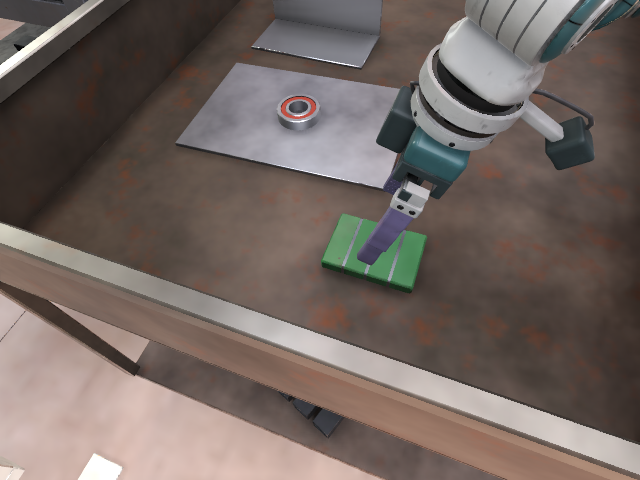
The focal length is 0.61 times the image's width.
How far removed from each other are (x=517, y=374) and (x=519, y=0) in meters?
0.309

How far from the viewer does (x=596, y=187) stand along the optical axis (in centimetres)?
48.5

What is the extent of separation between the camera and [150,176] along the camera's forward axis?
531 mm

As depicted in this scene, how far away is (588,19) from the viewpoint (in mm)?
184

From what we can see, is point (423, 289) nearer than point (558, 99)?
No

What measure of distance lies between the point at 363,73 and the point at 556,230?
37.1 centimetres

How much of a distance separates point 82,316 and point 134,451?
15.64 inches

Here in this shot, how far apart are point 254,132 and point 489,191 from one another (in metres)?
0.321

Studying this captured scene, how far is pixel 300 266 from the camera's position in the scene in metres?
0.442

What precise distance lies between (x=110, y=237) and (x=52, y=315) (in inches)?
7.06

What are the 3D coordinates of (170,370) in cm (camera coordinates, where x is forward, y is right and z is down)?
(78.3, -29.3, 25.5)

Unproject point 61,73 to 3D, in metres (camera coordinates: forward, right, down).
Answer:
(0.482, -0.312, -0.201)

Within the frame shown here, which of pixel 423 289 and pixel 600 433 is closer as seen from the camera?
pixel 600 433

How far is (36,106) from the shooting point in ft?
1.524

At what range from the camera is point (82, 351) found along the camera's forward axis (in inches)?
40.27

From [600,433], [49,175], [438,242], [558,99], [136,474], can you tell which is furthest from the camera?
[136,474]

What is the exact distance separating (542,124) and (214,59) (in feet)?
1.894

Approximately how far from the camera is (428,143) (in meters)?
0.262

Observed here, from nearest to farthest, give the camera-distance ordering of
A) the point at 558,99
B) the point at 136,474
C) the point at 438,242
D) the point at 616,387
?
the point at 558,99 < the point at 616,387 < the point at 438,242 < the point at 136,474

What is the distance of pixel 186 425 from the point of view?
0.912 m

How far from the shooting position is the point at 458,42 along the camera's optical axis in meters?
0.230

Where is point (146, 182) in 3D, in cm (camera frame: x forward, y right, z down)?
(52.5, -22.8, -7.5)
